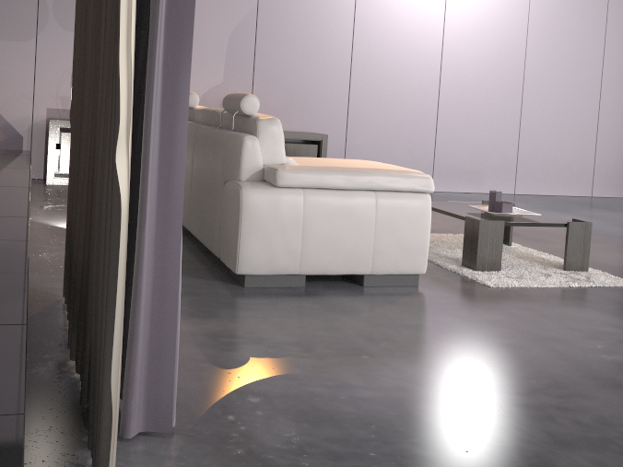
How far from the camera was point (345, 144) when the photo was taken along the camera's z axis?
321 inches

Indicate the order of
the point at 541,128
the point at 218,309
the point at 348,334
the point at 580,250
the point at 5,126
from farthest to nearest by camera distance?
the point at 541,128 → the point at 5,126 → the point at 580,250 → the point at 218,309 → the point at 348,334

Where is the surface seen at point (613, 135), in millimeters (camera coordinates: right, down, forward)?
(3397, -1101, 9182)

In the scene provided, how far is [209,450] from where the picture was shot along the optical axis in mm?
1965

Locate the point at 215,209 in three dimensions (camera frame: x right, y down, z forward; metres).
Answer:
(-0.47, -0.12, 3.96)

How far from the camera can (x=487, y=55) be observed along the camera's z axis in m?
8.51

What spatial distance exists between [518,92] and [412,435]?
23.4 feet

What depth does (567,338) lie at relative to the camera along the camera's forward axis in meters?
3.18

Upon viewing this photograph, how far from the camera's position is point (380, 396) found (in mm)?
2407

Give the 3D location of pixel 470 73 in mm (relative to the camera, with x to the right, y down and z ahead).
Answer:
(1672, -1682, 8480)

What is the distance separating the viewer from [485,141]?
8.66m

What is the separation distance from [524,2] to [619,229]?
317cm

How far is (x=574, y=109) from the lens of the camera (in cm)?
896

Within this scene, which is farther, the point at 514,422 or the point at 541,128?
the point at 541,128

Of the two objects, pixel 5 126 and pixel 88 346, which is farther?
pixel 5 126

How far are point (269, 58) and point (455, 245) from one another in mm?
3429

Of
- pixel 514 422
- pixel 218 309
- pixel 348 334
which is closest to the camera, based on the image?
pixel 514 422

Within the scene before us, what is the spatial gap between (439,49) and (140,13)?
6.52 m

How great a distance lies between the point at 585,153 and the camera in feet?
29.9

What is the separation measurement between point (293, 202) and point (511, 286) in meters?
1.20

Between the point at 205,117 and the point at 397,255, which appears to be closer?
the point at 397,255

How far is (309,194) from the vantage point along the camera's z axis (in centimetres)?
363

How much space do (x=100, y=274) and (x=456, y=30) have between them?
286 inches
